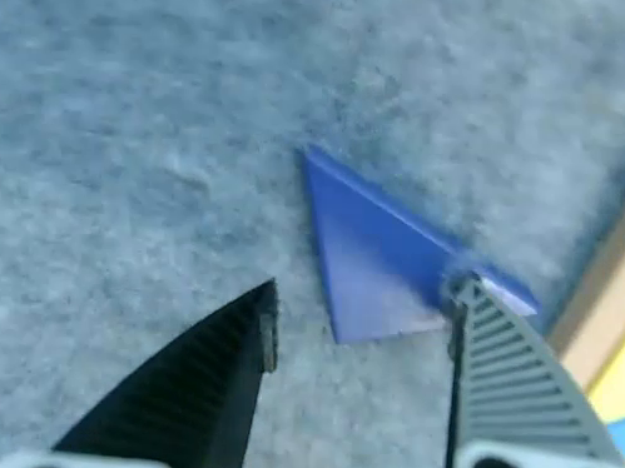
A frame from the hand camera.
How far apart are the surface at [569, 193] and the surface at [426, 404] in real space, point to point in millimetres?
66
How far apart are the surface at [165, 76] and the surface at [350, 419] in real space, point to point in millimetres?
100
How far apart are the surface at [298, 376] and the surface at [618, 106] in real space, point to point in millimetres?
95
Tell me the distance from the viewpoint to the surface at [298, 376]. Give it in millimetres.
147
What's the depth of the surface at [569, 193] in this frame in millimetres?
121
